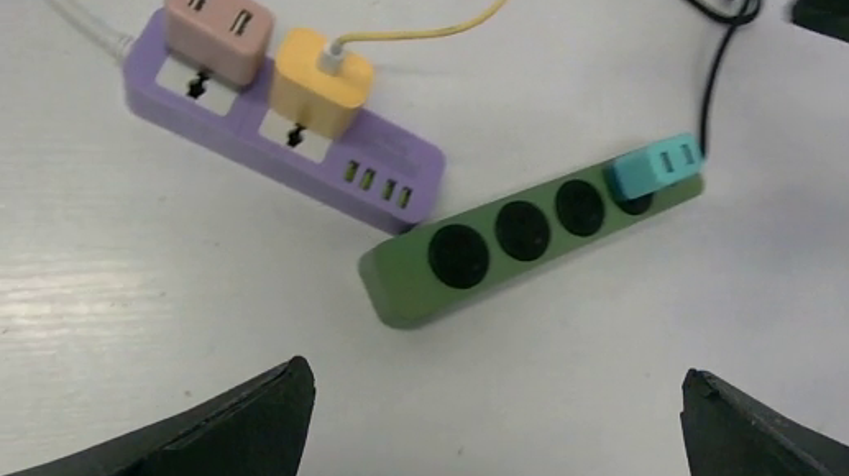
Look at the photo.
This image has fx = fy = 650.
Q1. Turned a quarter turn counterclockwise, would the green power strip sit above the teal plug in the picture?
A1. no

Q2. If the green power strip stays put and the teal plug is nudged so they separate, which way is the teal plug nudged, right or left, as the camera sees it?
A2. right

